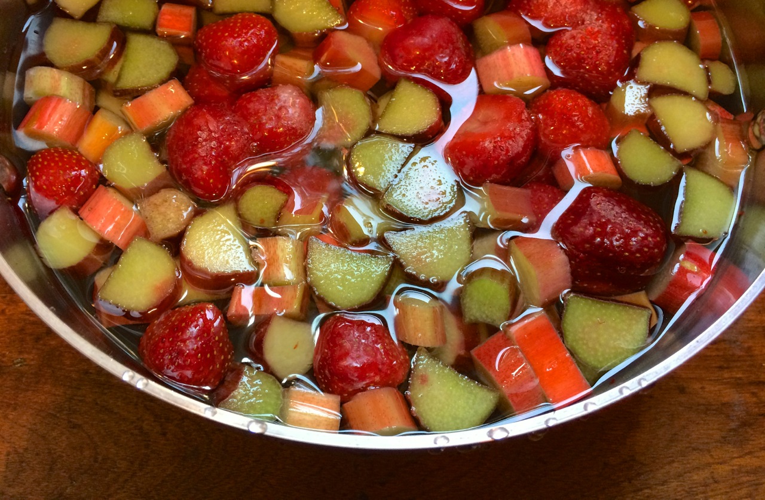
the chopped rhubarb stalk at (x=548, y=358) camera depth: 23.7 cm
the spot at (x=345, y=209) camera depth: 25.7 cm
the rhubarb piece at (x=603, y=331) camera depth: 24.1 cm
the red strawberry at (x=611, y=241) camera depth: 24.1 cm
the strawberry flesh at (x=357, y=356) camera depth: 23.2 cm
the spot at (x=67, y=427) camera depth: 24.3 cm
